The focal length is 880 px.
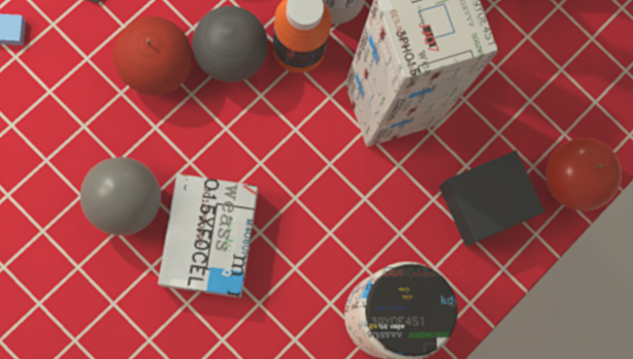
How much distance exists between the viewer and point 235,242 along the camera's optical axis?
2.482ft

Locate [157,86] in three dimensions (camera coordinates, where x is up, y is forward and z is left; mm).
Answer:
(80, 762, 137)

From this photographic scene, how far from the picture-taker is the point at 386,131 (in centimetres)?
76.7

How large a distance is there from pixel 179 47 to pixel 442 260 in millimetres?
298

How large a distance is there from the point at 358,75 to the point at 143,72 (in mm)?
181

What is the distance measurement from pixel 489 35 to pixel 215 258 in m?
0.300

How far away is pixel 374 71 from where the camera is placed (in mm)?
685

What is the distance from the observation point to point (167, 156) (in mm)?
797

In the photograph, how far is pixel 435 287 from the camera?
649 mm

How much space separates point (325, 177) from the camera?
803 mm

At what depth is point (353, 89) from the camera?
0.790 m

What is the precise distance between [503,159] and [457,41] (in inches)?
7.67

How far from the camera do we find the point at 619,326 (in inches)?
58.81

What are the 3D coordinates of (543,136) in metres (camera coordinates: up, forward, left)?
(0.040, 0.824, -0.213)

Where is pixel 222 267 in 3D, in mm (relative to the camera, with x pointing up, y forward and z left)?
(-75, 752, 80)

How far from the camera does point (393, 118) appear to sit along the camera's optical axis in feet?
2.362

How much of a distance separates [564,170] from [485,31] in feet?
0.675
